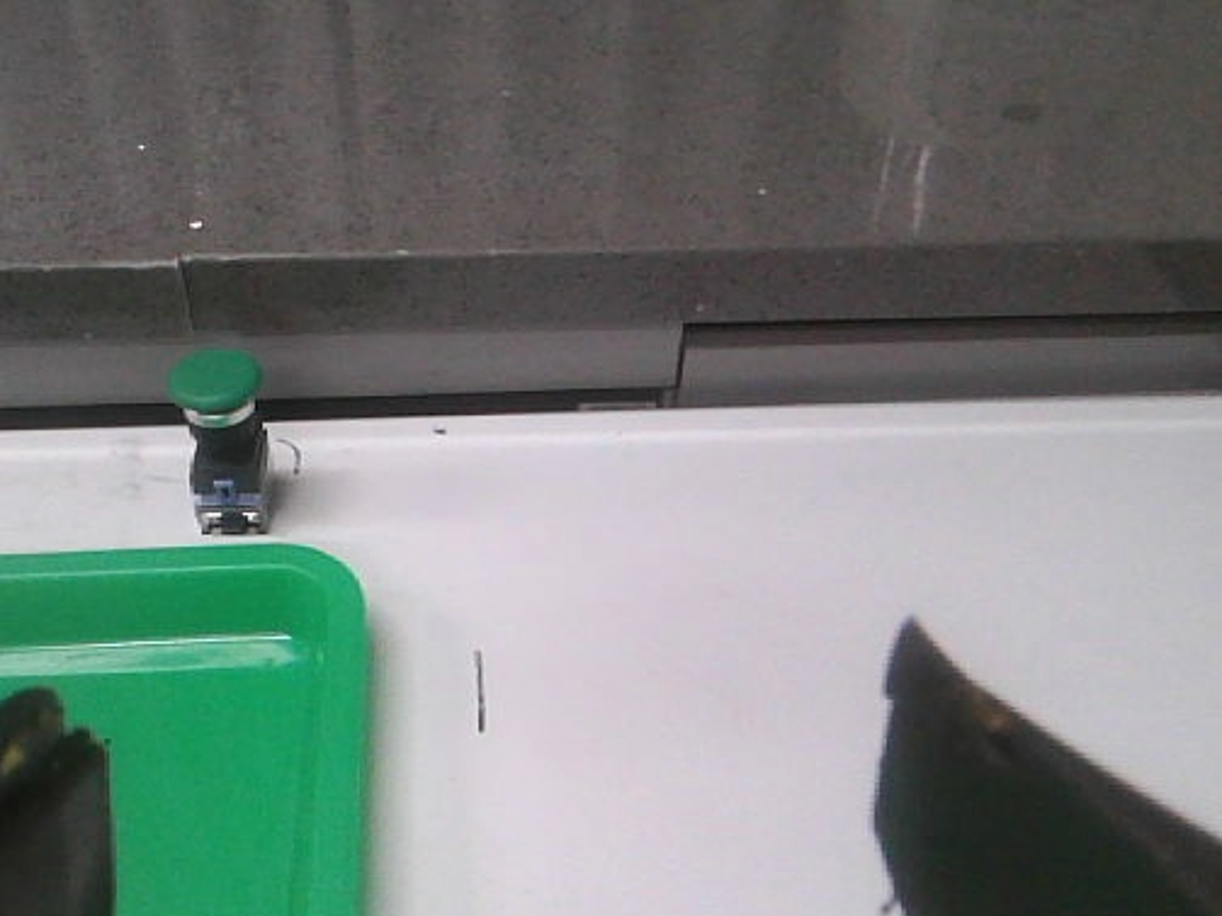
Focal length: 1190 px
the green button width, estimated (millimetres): 35
